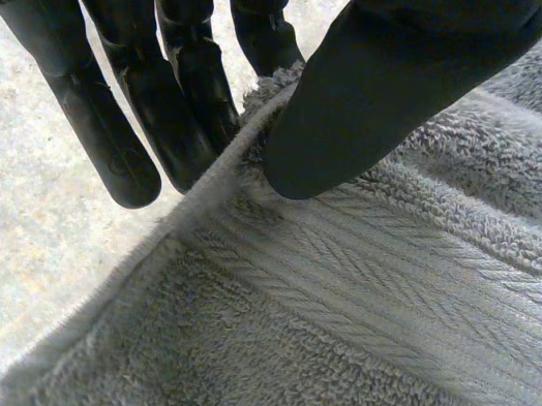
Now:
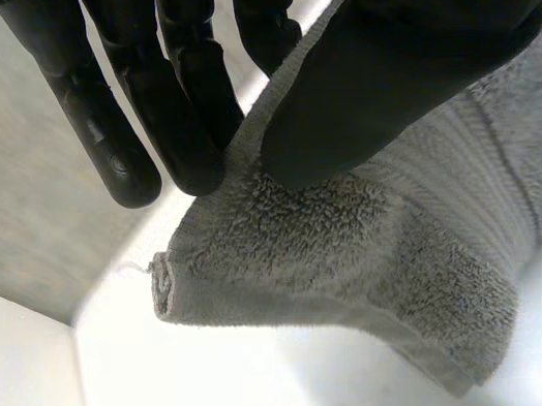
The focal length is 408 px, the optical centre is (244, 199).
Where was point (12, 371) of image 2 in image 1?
out of view
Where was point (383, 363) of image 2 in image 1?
out of view
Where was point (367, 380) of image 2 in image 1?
out of view
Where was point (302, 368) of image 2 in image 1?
out of view
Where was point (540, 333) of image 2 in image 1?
out of view
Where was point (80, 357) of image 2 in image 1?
out of view
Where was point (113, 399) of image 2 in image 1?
out of view
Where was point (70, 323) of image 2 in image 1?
out of view
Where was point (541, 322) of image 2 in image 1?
out of view
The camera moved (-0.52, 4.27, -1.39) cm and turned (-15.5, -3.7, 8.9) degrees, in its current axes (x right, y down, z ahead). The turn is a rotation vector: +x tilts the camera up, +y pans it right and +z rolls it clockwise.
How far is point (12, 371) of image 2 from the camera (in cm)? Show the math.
Match in image 1: out of view, so can't triangulate
Estimated depth: about 56.8 cm
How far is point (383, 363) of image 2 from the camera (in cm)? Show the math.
Match in image 1: out of view, so can't triangulate
Estimated depth: about 33.1 cm
